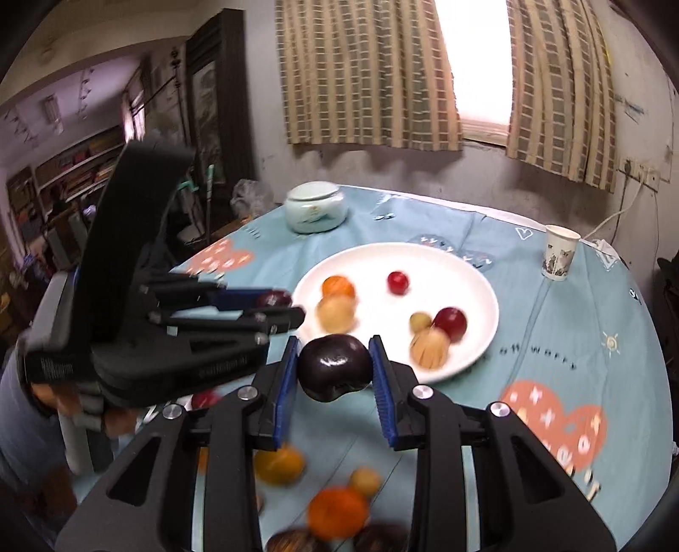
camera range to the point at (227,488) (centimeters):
4
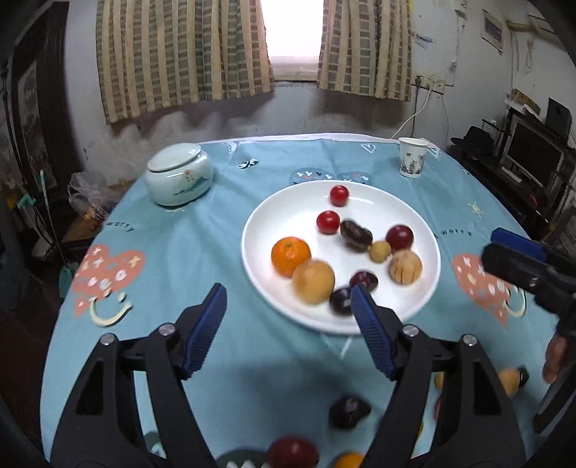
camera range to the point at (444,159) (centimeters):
51
